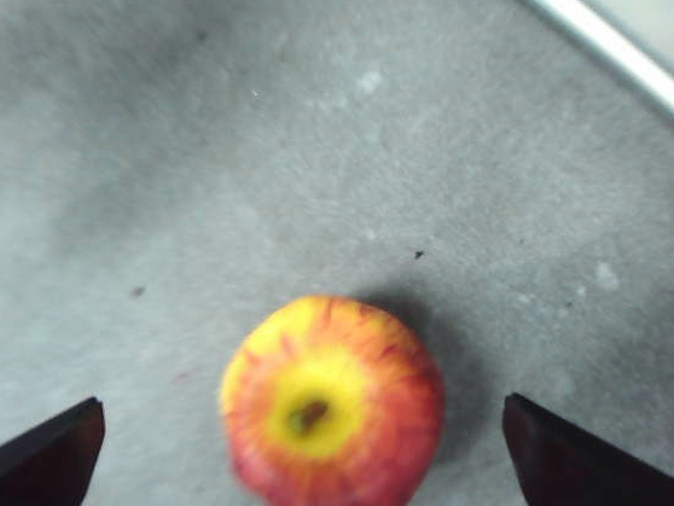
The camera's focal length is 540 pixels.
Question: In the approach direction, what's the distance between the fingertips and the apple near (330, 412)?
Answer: 2.7 cm

